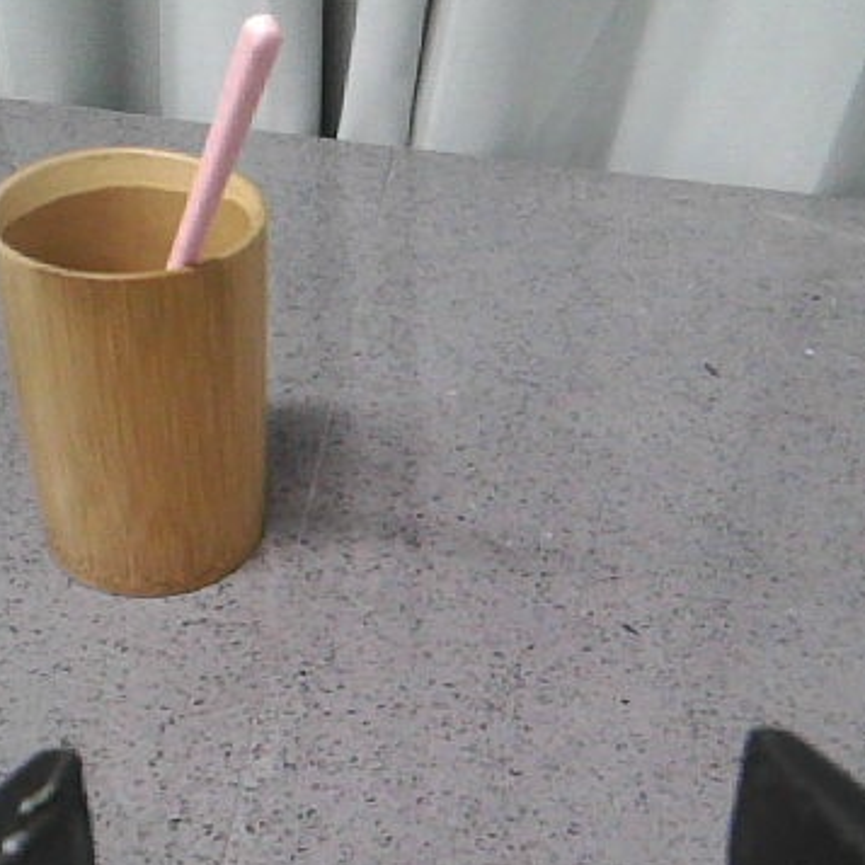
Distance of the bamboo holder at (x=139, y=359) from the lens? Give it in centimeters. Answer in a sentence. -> The range from the camera to the bamboo holder at (x=139, y=359) is 34.2 centimeters.
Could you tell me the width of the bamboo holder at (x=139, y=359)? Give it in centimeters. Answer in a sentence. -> A gripper closing on the bamboo holder at (x=139, y=359) needs an opening of about 7.6 centimeters.
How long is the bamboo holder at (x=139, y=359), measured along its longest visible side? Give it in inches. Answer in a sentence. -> The longest visible dimension of the bamboo holder at (x=139, y=359) is 5.7 inches.
